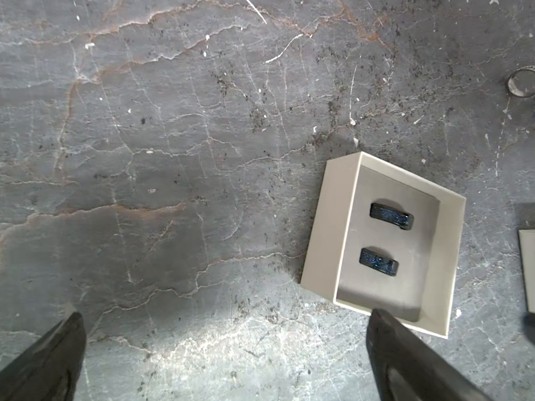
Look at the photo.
Relative to my fingertips, how far to the side is the lift-off lid box at (327, 235)?
Right by 5.5 cm.
